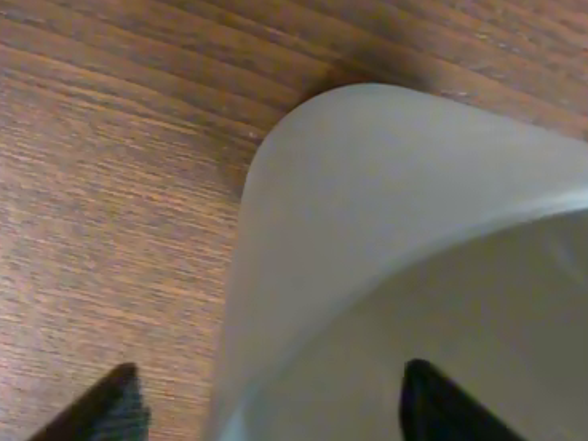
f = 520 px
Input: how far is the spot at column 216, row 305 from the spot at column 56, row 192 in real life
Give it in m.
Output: 0.053 metres
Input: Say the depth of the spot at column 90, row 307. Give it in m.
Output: 0.143 metres
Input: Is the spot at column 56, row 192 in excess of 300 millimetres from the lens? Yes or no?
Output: No
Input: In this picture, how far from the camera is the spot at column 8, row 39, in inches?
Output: 4.4 inches
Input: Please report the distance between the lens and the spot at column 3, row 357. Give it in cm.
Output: 14.6 centimetres
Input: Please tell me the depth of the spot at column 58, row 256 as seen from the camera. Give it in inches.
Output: 5.3 inches
